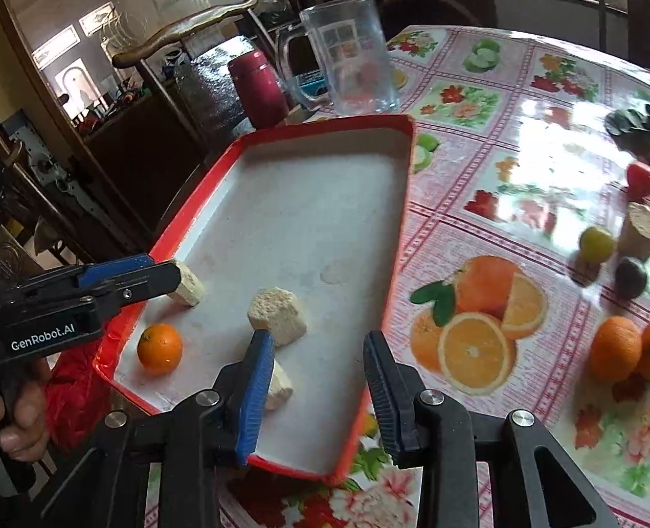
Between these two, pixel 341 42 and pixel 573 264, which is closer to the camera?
pixel 573 264

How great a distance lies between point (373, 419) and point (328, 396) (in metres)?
0.028

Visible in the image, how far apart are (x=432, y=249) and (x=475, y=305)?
0.052 metres

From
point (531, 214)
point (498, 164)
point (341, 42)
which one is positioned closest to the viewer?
point (531, 214)

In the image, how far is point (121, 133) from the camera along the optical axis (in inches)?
34.78

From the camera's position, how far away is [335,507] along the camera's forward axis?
0.123 m

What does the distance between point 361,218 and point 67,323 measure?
20.7 centimetres

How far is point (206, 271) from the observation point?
0.256 m

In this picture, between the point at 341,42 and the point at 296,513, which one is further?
the point at 341,42

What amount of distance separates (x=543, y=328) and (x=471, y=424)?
122 mm

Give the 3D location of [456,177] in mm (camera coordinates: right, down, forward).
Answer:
(112, -73, 244)

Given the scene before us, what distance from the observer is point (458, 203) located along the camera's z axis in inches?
8.86

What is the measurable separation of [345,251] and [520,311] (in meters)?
0.126

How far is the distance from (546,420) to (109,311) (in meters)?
0.228

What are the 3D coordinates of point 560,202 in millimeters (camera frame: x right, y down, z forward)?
(186, -47, 194)

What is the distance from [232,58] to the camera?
0.620m

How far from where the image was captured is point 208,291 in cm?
24.0

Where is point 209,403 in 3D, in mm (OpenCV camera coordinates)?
(-30, 37, 74)

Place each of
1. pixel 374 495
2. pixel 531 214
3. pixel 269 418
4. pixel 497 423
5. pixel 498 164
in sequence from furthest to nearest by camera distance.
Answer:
pixel 498 164
pixel 531 214
pixel 269 418
pixel 374 495
pixel 497 423

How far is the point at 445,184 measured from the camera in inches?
9.52

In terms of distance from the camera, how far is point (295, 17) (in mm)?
1168

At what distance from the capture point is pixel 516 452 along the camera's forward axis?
0.053 metres

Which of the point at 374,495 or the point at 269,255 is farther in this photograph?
the point at 269,255
